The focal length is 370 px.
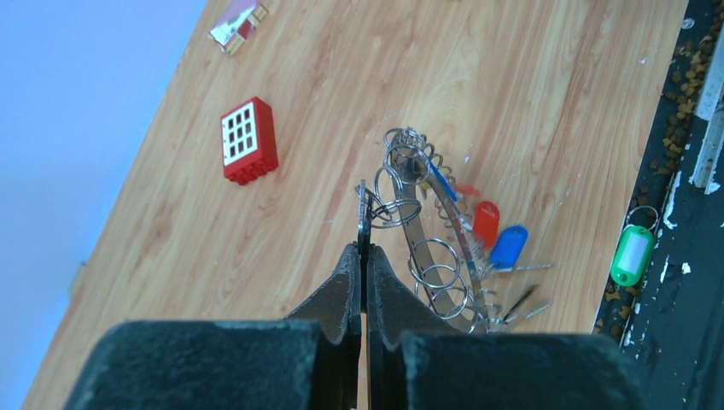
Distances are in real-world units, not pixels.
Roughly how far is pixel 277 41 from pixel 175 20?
241 mm

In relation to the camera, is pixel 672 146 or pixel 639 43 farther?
pixel 639 43

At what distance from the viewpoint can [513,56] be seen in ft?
1.187

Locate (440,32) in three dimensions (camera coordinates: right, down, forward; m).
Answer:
(0.081, -0.197, 0.410)

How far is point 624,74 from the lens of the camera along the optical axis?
1.022 ft

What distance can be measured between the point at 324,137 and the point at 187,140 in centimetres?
26.5

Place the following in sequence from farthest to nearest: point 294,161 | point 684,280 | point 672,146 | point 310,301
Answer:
point 294,161 > point 672,146 > point 684,280 > point 310,301

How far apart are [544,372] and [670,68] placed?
0.381 metres

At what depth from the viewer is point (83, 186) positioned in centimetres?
59.4

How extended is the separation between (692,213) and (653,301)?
2.79 inches

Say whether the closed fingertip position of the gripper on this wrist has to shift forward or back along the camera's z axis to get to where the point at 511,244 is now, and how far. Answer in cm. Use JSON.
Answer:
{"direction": "forward", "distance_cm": 15.3}

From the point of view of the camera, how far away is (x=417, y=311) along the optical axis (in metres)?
0.084

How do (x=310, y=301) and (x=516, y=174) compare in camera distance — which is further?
(x=516, y=174)

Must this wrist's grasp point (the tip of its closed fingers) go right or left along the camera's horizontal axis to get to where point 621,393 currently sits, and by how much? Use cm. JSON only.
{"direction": "right", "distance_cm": 2.3}

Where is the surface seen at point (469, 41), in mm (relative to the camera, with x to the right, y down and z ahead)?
(107, -177, 390)

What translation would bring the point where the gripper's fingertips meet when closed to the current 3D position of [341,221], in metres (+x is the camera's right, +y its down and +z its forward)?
(-0.027, -0.003, 0.251)

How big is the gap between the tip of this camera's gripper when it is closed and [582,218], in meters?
0.229

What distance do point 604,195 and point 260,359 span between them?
331mm

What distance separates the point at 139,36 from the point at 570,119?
0.654 m

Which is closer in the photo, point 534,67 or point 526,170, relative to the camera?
point 526,170

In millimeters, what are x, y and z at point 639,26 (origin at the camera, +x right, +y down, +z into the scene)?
(234, -157, 316)

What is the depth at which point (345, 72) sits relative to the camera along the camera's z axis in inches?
18.07

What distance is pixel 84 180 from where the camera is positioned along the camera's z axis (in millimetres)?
591

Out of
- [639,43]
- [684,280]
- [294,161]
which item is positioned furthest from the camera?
[294,161]

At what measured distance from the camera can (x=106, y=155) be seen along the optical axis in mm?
608

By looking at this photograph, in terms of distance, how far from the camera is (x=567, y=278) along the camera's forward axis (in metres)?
0.290

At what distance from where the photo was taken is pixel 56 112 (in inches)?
21.30
